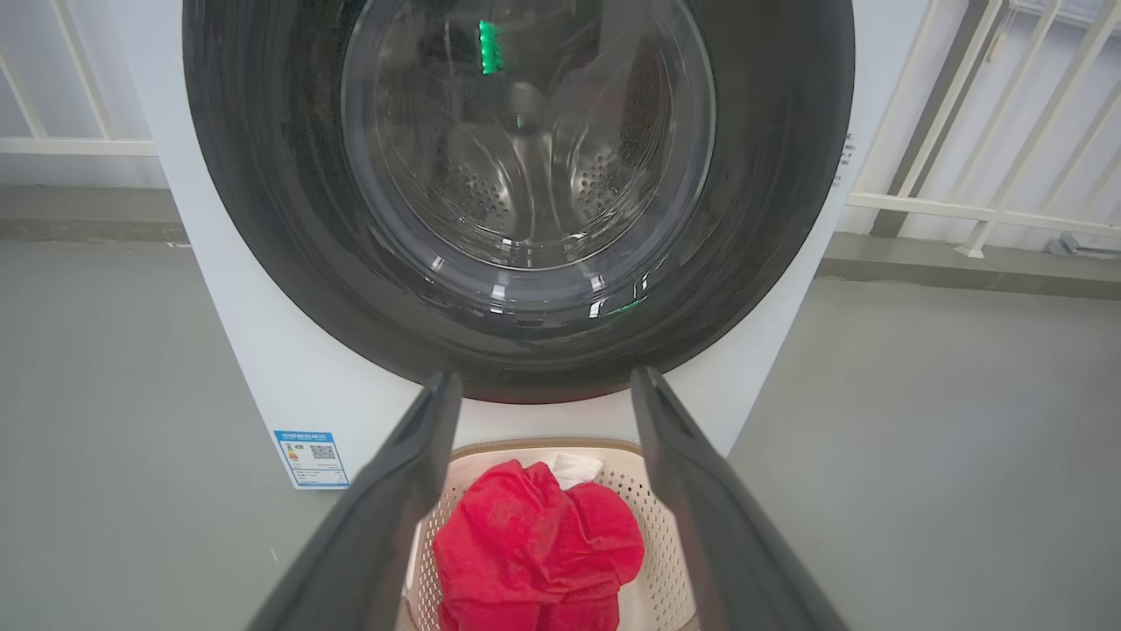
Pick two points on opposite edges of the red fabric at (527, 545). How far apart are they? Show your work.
Actual size ≈ 22.9 cm
Endpoints: (433, 545), (643, 545)
Size in the image = 643 - 433 = 210 px
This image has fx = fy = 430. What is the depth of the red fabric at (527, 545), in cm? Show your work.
Distance = focal length × actual size / size in the image = 430 × 22.9 / 210 = 46.9 cm
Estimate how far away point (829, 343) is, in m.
1.054
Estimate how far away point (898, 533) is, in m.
0.626
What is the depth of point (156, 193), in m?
1.232
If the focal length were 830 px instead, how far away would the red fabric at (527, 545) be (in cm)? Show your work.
Distance = focal length × actual size / size in the image = 830 × 22.9 / 210 = 90.5 cm
